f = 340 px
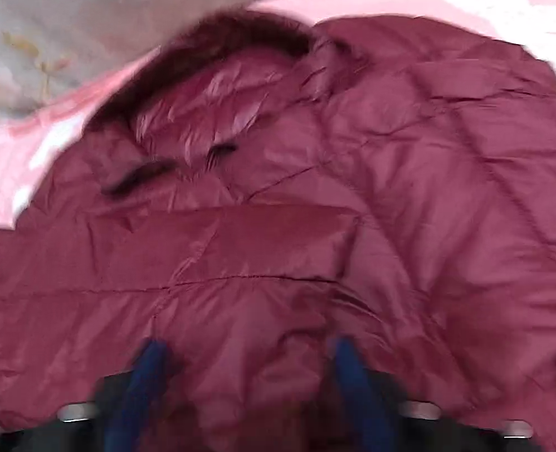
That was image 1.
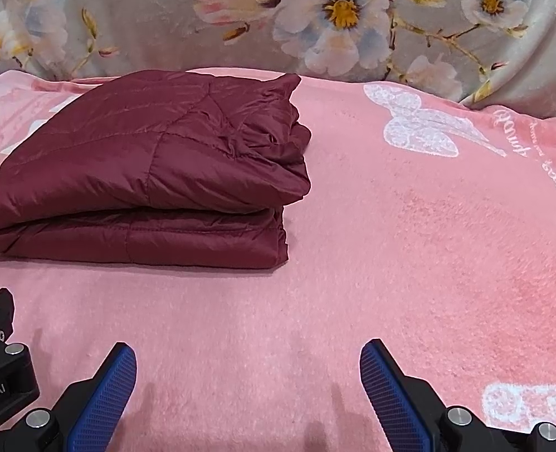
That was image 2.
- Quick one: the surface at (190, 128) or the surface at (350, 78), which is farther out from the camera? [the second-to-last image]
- The surface at (190, 128) is further.
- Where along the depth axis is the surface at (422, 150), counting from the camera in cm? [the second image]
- 40.9 centimeters.
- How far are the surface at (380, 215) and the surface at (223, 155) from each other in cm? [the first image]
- About 10.7 centimeters, straight-line.
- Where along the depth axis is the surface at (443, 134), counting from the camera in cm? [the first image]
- The depth is 15.9 centimeters.
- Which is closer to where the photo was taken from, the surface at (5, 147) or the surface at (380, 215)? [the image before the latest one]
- The surface at (380, 215), it seems.
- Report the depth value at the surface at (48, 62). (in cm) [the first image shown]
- I'd estimate 39.1 centimeters.
